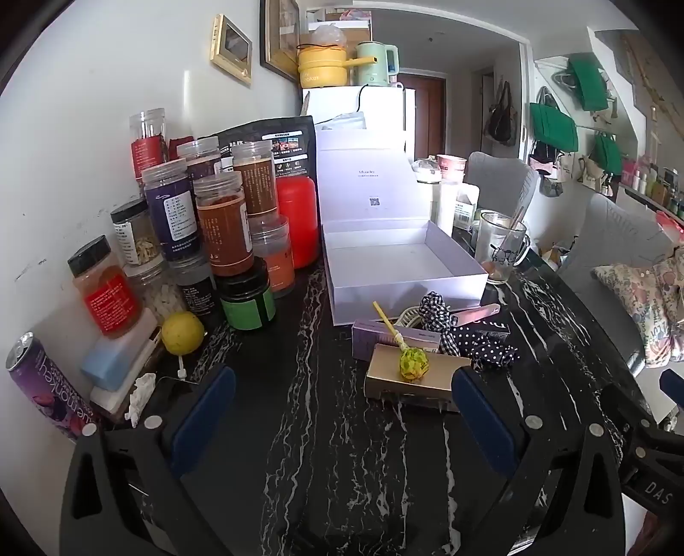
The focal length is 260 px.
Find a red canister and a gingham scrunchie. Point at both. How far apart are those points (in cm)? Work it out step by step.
Red canister: at (299, 222), depth ≈ 41.9 cm
Gingham scrunchie: at (436, 312), depth ≈ 27.8 cm
Gap in the image plane ≈ 22.1 cm
Depth gap = 41.9 - 27.8 = 14.1 cm
Total distance = sqrt(gap in the image plane^2 + depth gap^2) = sqrt(22.1^2 + 14.1^2) = 26.2 cm
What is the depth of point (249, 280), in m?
0.30
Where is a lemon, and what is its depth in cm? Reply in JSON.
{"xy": [183, 334], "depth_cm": 27.2}
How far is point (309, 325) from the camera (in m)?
0.34
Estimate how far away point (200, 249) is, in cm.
29.4
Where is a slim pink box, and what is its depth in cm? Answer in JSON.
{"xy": [479, 314], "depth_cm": 30.2}
